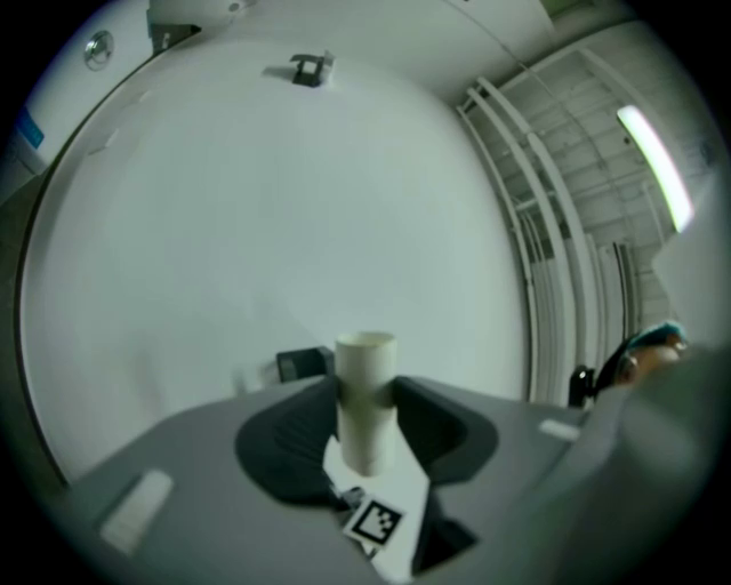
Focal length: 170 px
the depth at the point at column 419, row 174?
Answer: 0.657 m.
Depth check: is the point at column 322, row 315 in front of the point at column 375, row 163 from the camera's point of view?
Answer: Yes.
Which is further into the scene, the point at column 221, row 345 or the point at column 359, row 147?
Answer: The point at column 359, row 147.
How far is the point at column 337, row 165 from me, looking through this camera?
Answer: 0.451 m.
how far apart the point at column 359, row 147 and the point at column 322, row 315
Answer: 0.586 m.
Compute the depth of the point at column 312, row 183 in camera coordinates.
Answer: 0.404 m.
